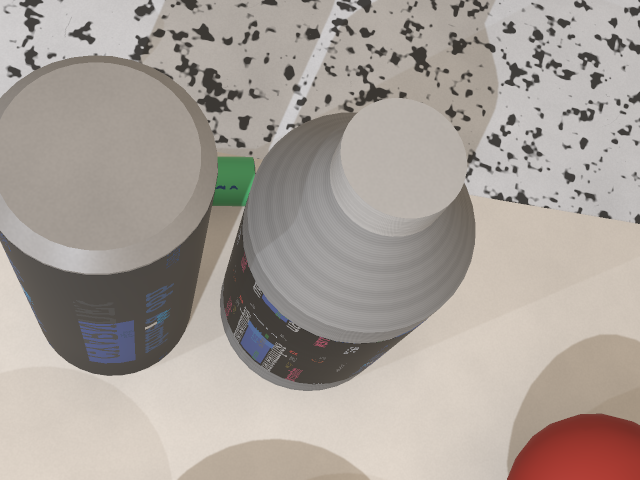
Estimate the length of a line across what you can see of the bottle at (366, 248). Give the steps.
True span: about 6.2 cm
Opposite edges: (243, 212), (463, 277)
Span in pixels = sqrt((463 - 243)^2 + (277 - 212)^2) = 229 px
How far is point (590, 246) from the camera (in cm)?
37.0
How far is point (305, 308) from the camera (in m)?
0.24
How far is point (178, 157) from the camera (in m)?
0.21
